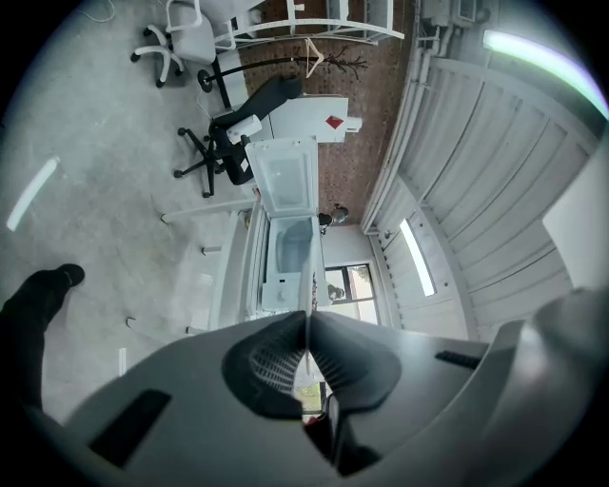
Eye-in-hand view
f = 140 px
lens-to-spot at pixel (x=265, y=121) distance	1136 millimetres
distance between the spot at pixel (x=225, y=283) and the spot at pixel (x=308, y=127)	1568 millimetres
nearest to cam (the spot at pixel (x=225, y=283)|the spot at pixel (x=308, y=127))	the spot at pixel (x=225, y=283)
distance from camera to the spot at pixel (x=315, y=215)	638 millimetres
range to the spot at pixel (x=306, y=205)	593 millimetres
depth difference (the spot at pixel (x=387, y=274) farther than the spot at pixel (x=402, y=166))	754 millimetres
